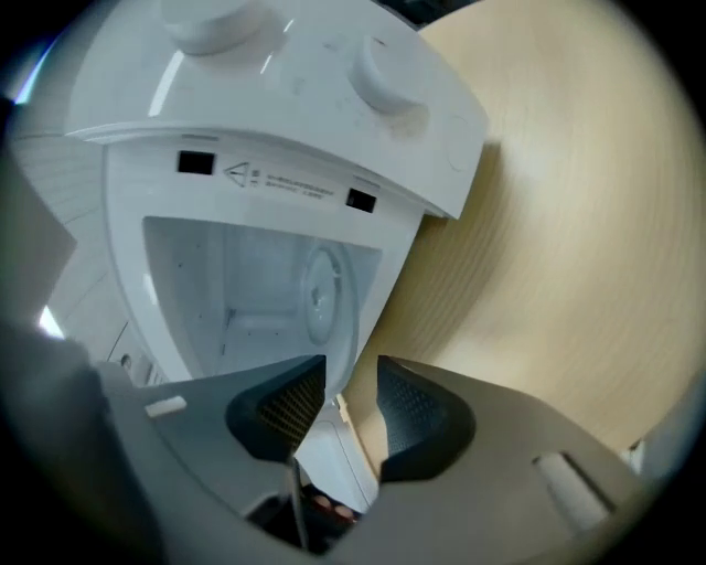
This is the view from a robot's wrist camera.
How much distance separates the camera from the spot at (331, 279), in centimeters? 24.4
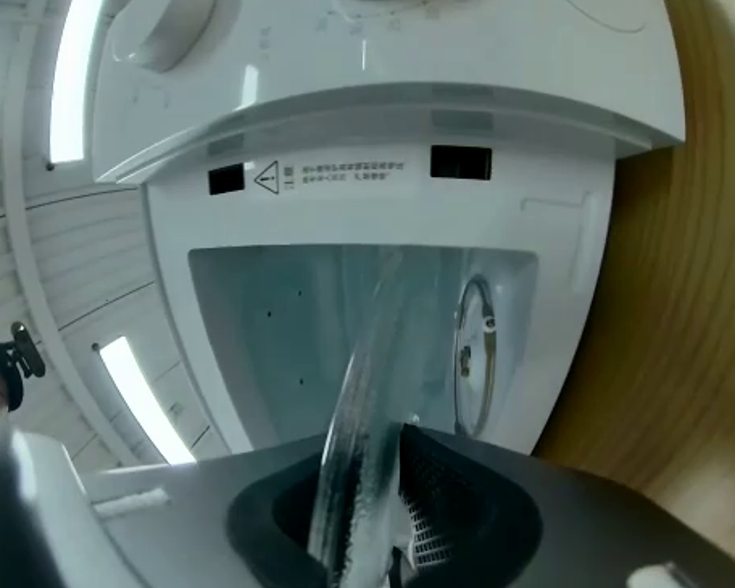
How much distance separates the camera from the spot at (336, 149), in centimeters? 8.7
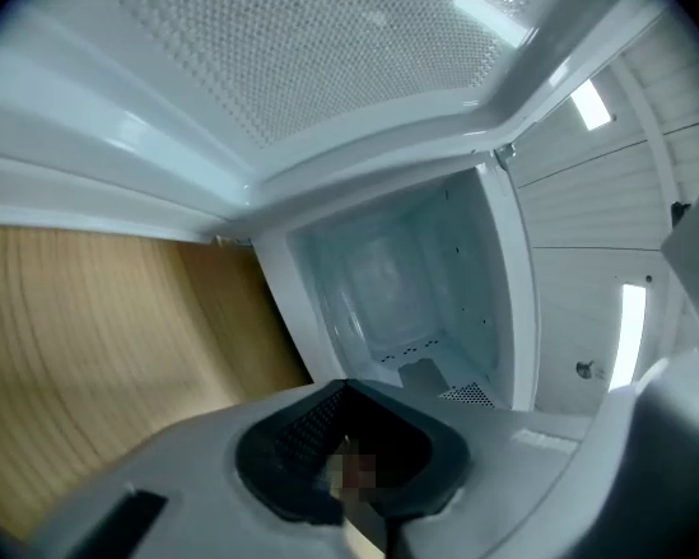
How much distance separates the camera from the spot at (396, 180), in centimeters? 12.5
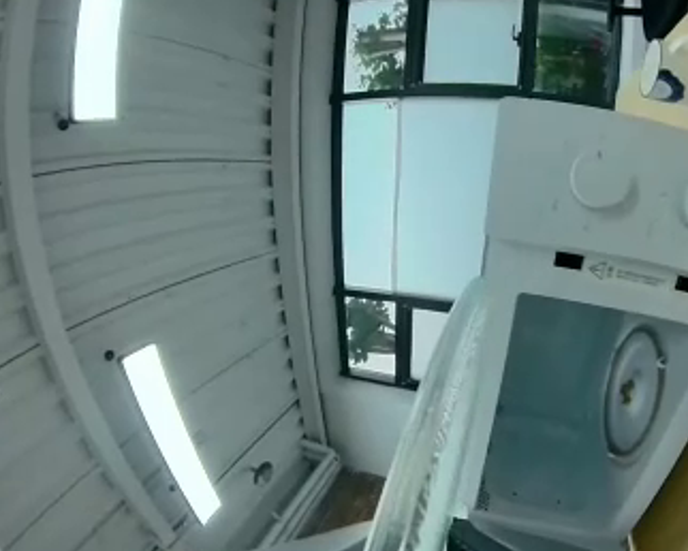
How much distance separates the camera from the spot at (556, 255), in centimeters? 21.6
